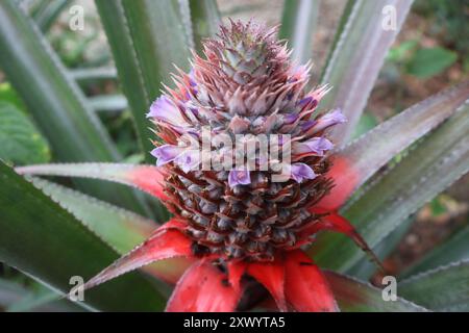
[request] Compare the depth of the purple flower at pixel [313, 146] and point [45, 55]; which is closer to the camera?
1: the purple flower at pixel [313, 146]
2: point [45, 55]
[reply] 1: the purple flower at pixel [313, 146]
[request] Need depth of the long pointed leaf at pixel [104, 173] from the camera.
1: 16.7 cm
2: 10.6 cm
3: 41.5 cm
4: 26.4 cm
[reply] 3: 41.5 cm
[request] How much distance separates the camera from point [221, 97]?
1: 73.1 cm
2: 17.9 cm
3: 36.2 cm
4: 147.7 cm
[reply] 3: 36.2 cm
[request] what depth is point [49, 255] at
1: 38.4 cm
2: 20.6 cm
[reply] 1: 38.4 cm
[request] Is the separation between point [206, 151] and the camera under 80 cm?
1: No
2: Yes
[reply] 2: Yes
